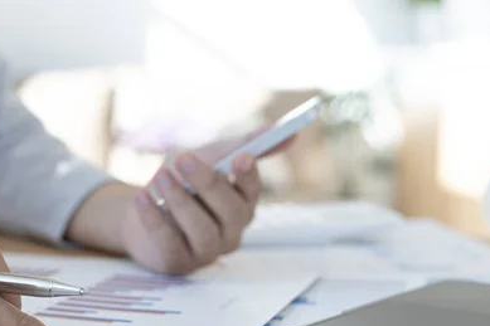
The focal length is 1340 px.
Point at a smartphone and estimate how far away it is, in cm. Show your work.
Location: (275, 132)
Edges: (216, 169), (320, 103)
Size in pixels = √((320 − 216)² + (169 − 103)²) = 123 px
Actual size ≈ 10.8 cm
Distance = focal length × actual size / size in pixels = 1340 × 10.8 / 123 = 117.7 cm
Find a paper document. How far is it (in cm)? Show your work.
Location: (155, 302)
Edges: (24, 297), (299, 295)
Size in pixels = √((299 − 24)² + (297 − 295)²) = 275 px
Actual size ≈ 22.2 cm
Distance = focal length × actual size / size in pixels = 1340 × 22.2 / 275 = 108.2 cm
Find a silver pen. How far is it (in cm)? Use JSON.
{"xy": [28, 285], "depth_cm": 93.5}
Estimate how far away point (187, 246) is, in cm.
124.5
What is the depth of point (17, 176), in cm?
150.9
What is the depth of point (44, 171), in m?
1.49
